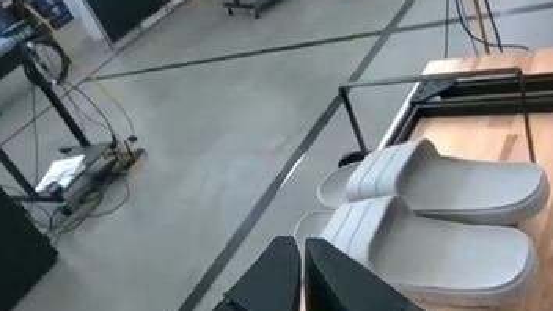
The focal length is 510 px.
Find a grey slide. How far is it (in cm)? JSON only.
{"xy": [454, 189], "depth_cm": 54.5}
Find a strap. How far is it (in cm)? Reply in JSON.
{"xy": [360, 217], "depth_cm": 53.8}
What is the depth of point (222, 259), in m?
2.356
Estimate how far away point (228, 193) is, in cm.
278.3
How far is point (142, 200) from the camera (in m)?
3.131
